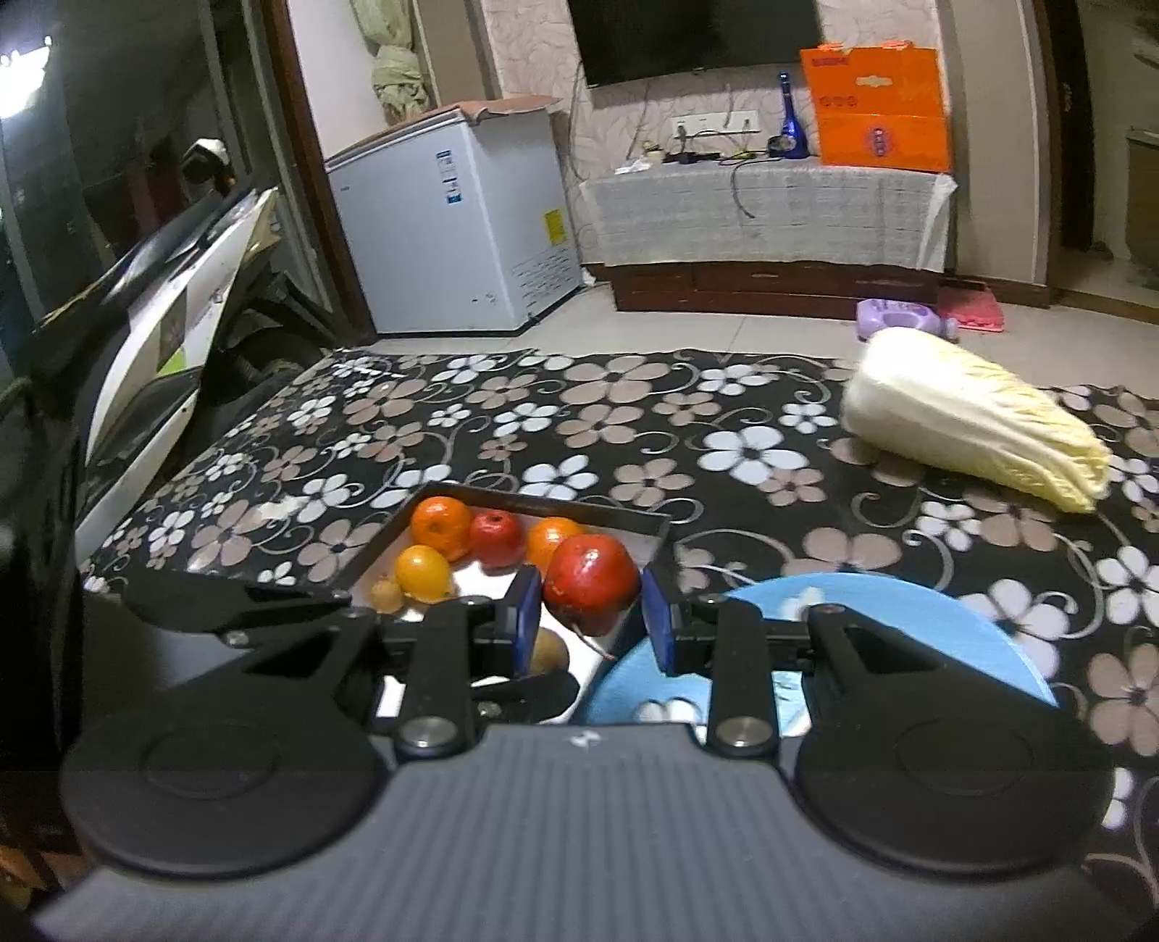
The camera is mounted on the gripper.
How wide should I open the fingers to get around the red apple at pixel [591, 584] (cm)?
2.6 cm
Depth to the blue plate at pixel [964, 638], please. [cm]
18.7 cm
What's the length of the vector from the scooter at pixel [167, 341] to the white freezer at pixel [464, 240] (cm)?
116.0 cm
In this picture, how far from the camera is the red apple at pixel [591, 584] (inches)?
5.4 in
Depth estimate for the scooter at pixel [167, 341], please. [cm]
88.7 cm
